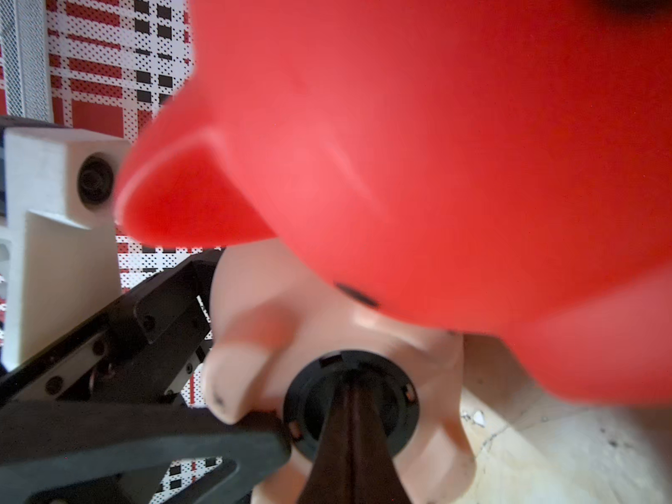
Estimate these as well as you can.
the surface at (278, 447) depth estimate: 8.7cm
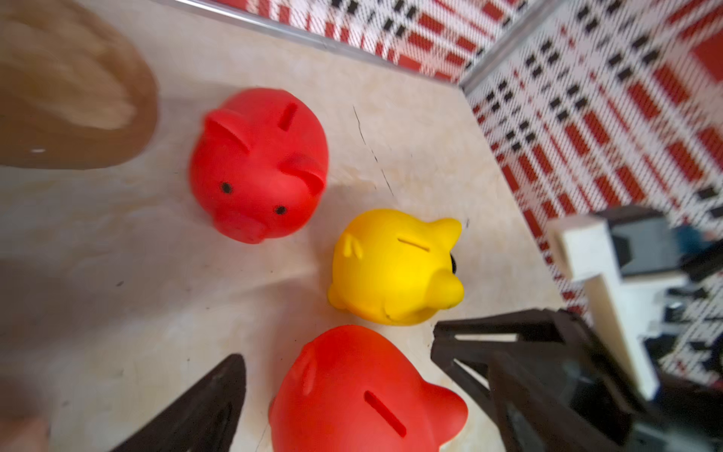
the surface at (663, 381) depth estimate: 13.7cm
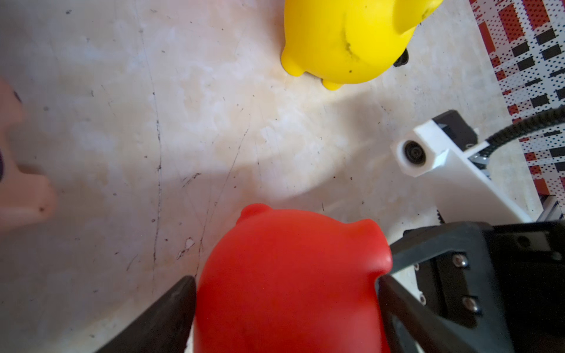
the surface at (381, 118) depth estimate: 24.8cm
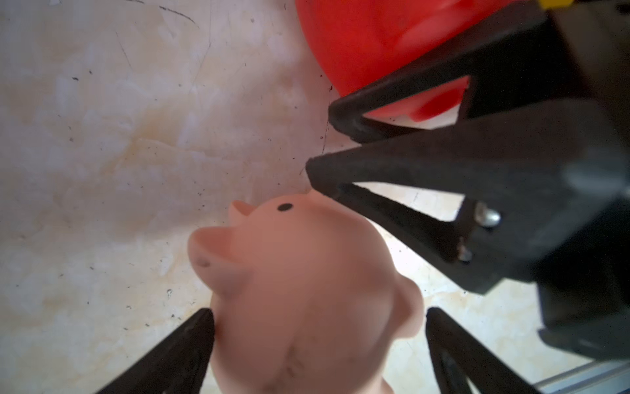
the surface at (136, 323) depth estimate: 17.1cm
